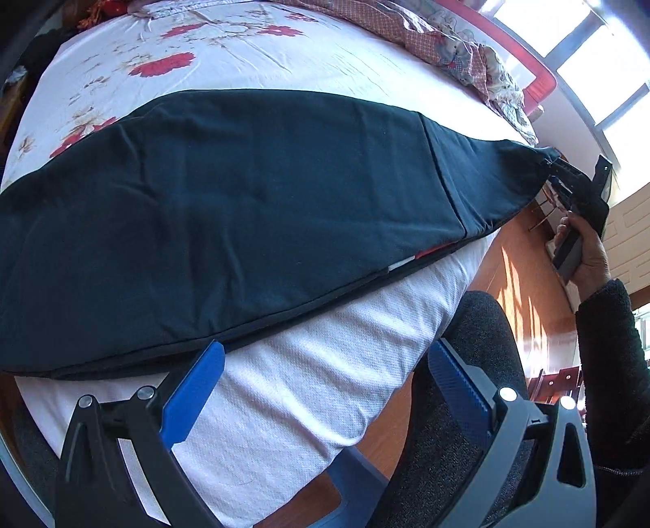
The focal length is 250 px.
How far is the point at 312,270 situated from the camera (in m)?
0.189

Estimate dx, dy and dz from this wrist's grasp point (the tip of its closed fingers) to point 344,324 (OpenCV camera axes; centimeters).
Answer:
(1.8, 0.7, 7.6)

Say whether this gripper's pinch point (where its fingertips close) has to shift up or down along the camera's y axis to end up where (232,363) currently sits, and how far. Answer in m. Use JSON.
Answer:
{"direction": "down", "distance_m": 0.029}

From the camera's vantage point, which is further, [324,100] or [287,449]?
[324,100]

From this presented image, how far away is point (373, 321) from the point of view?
0.708ft

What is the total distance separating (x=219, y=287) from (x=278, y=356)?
0.219 feet

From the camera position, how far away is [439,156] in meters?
0.284

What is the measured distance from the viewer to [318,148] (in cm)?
22.7

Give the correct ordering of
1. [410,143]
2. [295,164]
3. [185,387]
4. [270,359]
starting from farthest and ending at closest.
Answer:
[410,143] > [295,164] > [270,359] > [185,387]

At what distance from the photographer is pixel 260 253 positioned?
0.590 feet

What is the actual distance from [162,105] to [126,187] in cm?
9.7

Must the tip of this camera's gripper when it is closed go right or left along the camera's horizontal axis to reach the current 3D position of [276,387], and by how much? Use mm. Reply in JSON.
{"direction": "left", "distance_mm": 34}

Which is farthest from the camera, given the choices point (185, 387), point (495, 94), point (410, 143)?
point (495, 94)

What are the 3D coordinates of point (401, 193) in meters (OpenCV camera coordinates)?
(0.081, -0.085, 0.242)

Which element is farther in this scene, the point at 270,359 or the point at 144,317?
the point at 270,359

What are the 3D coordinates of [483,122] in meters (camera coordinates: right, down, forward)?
(0.444, -0.420, 0.494)

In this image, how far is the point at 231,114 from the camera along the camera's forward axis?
8.03 inches

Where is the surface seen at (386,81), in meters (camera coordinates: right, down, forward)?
(0.129, -0.394, 0.388)

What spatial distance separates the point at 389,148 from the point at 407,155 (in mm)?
25

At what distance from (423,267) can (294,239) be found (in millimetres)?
143

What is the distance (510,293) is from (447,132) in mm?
1199

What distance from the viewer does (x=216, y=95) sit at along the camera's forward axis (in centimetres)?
20.0

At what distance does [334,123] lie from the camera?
0.799 ft

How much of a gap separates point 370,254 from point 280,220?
7.9cm

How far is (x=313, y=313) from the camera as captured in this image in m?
0.197

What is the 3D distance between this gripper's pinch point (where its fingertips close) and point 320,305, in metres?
0.056
